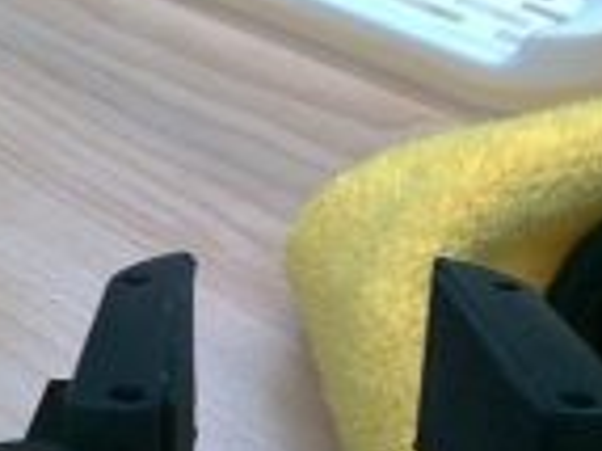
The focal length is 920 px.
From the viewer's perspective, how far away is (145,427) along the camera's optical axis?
7.2 centimetres

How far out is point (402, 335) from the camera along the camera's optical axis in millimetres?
132

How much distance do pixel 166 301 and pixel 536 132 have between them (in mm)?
79

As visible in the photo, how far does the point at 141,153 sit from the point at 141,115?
1.5 cm

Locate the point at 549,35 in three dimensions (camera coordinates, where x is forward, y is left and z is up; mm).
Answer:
(233, -60, 46)

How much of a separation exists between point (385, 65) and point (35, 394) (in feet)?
0.442

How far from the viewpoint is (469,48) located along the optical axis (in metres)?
0.245

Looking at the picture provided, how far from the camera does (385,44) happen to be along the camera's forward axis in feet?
0.831

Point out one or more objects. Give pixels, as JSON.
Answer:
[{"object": "yellow microfibre mitt", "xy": [439, 250]}]

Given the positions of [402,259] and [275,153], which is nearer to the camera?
[402,259]

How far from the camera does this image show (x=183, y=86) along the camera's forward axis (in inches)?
9.75

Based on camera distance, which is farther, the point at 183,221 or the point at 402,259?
the point at 183,221

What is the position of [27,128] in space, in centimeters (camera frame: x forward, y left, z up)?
(23.0, 7.0, 2.4)

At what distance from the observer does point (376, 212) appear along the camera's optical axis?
15.0 centimetres

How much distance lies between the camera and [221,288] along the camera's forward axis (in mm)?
197

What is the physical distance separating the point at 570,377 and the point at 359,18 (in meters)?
0.188

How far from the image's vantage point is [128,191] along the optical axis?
0.710ft

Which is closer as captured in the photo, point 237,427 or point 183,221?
point 237,427
